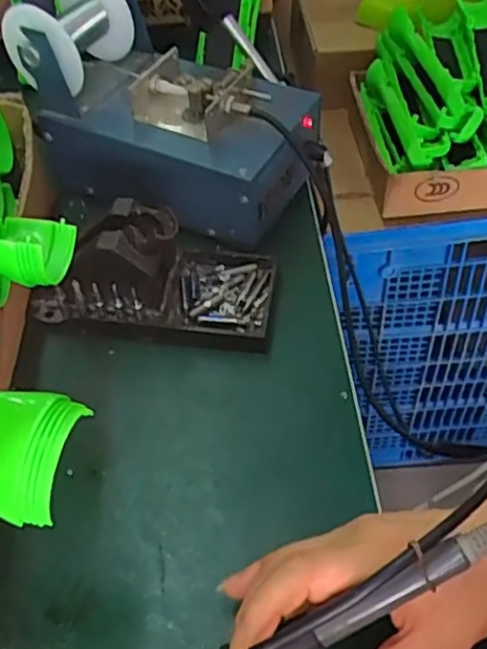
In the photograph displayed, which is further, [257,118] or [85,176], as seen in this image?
[85,176]

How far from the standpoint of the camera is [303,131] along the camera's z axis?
0.50 m

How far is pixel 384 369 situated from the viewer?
972 mm

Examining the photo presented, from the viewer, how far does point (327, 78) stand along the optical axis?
0.93 meters

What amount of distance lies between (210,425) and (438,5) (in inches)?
27.12

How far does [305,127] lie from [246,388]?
198 millimetres

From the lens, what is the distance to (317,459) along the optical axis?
394 mm

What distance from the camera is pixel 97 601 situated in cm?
34.3

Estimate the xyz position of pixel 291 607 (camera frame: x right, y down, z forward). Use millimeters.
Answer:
(18, 108, 258)

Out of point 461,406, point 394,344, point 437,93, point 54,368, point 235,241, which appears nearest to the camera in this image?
point 54,368

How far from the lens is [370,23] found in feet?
2.93

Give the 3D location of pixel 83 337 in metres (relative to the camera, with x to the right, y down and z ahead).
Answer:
(-0.106, 0.009, 0.453)

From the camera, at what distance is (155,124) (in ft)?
1.62

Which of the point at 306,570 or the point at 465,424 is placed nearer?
the point at 306,570

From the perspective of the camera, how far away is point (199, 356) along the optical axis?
44.4cm

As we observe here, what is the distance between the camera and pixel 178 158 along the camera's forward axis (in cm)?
46.5

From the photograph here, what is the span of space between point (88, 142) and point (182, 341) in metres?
0.17

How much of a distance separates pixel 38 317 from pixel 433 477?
92.9cm

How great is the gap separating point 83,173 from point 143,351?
0.16 meters

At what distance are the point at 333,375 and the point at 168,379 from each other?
0.341 ft

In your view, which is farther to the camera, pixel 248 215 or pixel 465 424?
pixel 465 424

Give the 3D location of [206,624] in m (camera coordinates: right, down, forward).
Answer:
(-0.018, 0.149, 0.334)

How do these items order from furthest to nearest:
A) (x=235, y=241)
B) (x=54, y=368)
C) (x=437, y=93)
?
1. (x=437, y=93)
2. (x=235, y=241)
3. (x=54, y=368)
